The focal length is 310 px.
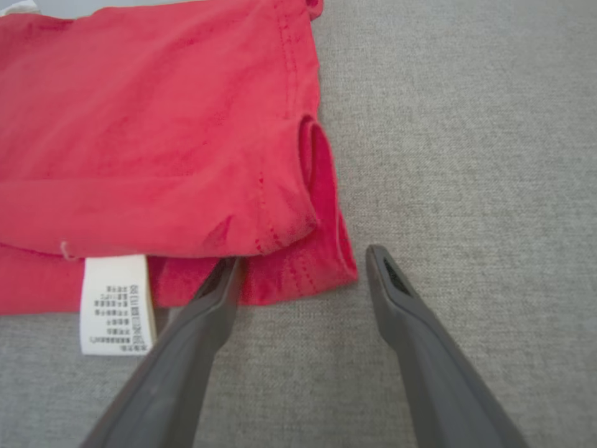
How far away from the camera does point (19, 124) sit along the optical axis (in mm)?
170

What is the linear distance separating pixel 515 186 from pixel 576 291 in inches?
1.70

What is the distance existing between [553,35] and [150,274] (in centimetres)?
24.0

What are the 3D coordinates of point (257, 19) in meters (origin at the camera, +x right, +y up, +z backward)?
(-0.025, 0.127, -0.199)

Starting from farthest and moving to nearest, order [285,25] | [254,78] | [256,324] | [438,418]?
[285,25] → [254,78] → [256,324] → [438,418]

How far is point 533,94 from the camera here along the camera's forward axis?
0.453ft

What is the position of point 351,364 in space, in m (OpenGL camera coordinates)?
(0.016, -0.043, -0.089)

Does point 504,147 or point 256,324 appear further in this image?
point 504,147

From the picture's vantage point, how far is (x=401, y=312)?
0.255ft

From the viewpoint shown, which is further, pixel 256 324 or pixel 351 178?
pixel 351 178

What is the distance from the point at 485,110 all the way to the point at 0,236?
203 millimetres

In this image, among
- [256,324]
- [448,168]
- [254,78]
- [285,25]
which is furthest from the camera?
[285,25]

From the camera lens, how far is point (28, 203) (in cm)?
11.4

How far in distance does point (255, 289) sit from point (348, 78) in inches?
4.74

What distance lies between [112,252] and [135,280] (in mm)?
14

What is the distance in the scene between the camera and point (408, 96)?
147 millimetres

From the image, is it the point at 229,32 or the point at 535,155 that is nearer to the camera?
the point at 535,155

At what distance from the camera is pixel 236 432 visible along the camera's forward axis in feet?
0.278

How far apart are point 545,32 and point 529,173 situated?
0.383ft

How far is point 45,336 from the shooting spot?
0.359 feet

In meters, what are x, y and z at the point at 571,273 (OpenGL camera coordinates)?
(0.091, -0.016, -0.093)

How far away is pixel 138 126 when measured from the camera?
158 mm

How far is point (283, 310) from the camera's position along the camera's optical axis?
0.335ft
